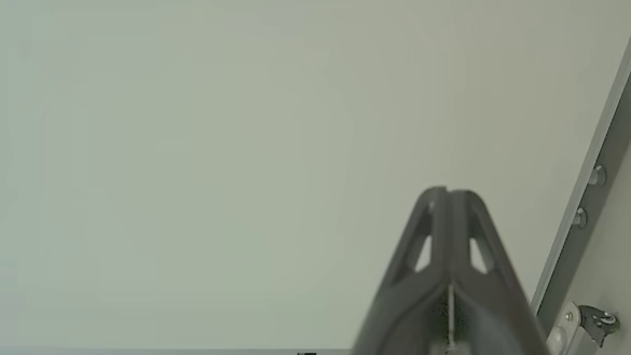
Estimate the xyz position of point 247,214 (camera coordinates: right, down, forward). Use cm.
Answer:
(-10.0, 5.6, 85.6)

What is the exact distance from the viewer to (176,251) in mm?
904

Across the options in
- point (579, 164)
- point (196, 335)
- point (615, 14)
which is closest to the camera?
point (615, 14)

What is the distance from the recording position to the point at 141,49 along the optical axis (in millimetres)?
716

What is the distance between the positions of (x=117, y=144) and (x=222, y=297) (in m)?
0.320

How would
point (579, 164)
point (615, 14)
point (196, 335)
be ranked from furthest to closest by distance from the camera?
point (196, 335), point (579, 164), point (615, 14)

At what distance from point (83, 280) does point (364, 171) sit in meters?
0.486

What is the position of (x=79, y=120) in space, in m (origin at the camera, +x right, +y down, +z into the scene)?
(-0.305, -0.077, 0.774)

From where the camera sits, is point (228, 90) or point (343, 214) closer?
point (228, 90)

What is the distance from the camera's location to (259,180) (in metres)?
0.820

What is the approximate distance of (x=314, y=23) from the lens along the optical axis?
0.681 meters

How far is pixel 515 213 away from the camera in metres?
0.826

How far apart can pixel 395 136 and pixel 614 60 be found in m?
0.329

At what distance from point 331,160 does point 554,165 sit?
0.344 meters

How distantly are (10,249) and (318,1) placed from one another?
60.8 cm

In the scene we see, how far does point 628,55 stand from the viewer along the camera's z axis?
0.662 metres

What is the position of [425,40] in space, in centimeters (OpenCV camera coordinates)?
(14.3, -18.0, 68.0)

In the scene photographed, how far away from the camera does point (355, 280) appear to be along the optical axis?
92.6 centimetres

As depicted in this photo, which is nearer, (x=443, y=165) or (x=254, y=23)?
(x=254, y=23)

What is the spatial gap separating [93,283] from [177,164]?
28.0 centimetres

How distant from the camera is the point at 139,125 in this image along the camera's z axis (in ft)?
2.545

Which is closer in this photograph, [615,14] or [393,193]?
[615,14]

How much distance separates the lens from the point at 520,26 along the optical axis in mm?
655
